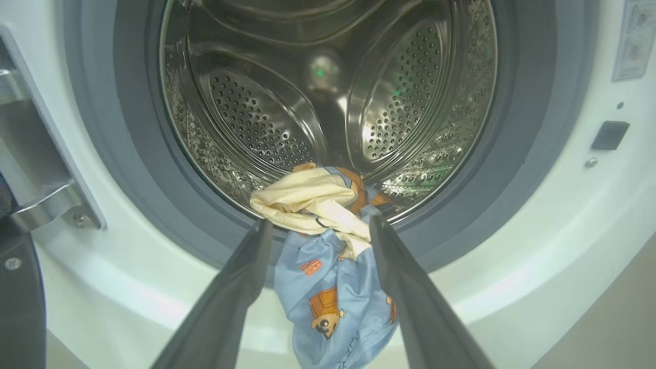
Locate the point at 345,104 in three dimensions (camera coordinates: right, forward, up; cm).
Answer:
(3.0, 49.5, 18.3)

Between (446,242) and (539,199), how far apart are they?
0.275 feet

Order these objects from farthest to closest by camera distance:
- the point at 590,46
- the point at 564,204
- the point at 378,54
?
the point at 378,54, the point at 564,204, the point at 590,46

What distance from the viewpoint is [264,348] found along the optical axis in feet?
0.877

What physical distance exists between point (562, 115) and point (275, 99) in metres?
0.447

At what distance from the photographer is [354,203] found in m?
0.301

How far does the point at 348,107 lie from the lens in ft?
1.631

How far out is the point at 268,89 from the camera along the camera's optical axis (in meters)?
0.485

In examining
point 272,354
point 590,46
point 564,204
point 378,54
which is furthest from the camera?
point 378,54

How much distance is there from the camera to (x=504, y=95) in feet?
0.647

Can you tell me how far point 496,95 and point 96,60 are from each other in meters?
0.283

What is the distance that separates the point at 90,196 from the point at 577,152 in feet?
1.211

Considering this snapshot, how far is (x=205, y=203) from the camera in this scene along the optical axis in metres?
0.236

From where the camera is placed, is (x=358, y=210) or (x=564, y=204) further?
(x=358, y=210)

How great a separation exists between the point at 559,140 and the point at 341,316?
0.217 metres

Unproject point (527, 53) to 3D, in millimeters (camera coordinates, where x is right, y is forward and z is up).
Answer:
(135, 165, 99)

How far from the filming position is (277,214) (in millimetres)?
292

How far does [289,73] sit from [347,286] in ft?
1.346

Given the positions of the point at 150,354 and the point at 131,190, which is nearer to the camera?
the point at 131,190

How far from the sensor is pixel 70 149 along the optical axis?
158 millimetres

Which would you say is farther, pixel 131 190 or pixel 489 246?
pixel 489 246

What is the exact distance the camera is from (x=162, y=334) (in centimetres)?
24.2

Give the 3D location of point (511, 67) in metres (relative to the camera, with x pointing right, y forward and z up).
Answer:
(0.136, 0.183, 0.098)
